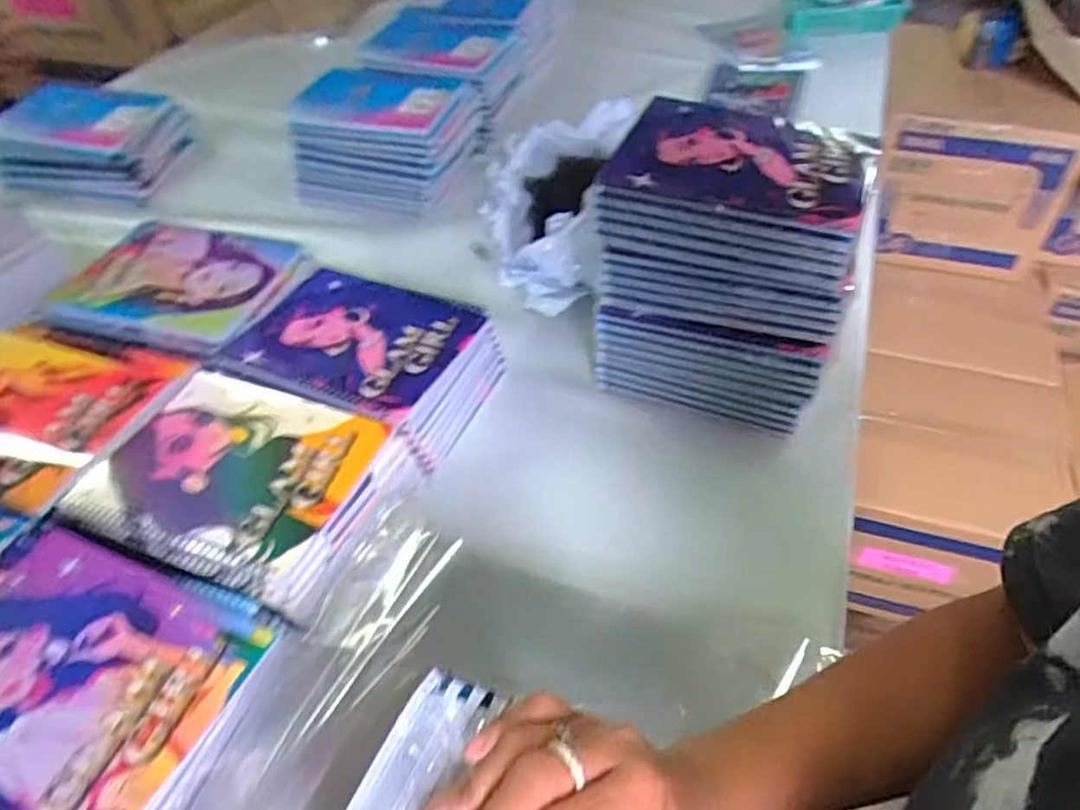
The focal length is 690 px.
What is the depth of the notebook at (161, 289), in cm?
68.7
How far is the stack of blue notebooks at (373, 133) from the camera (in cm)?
93.9
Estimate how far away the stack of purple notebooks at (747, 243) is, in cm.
61.4
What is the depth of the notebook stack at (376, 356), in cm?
65.5
